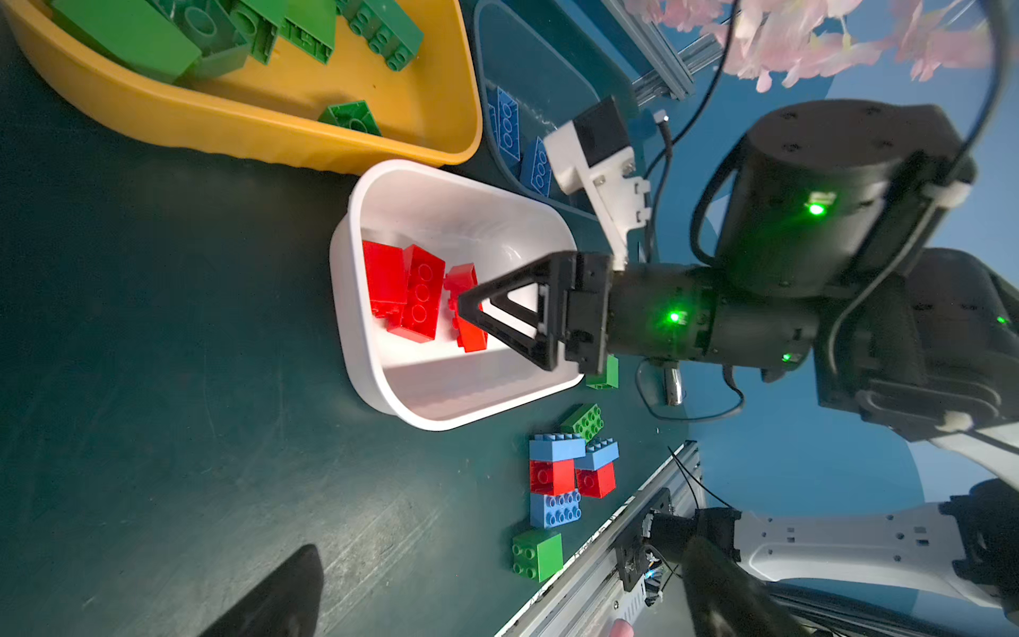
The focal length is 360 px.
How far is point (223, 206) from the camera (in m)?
0.206
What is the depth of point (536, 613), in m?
0.368
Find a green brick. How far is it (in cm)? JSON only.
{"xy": [118, 27], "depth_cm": 15.8}
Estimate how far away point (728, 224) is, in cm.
17.1
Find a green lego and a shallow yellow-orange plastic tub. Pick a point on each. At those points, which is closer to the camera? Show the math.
Green lego: at (535, 545), depth ≈ 33.7 cm
Shallow yellow-orange plastic tub: at (249, 113), depth ≈ 16.6 cm
Compare the depths: 16.6 < 33.7
Closer to the camera: shallow yellow-orange plastic tub
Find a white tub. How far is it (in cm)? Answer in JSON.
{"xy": [475, 224], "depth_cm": 32.3}
